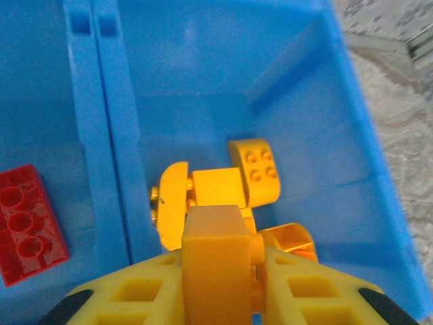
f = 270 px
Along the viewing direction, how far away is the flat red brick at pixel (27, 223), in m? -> 0.161
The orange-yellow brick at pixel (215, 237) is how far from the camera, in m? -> 0.072
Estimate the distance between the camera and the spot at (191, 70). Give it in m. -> 0.206
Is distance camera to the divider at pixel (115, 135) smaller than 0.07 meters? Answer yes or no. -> No
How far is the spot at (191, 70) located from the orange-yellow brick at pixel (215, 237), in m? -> 0.164
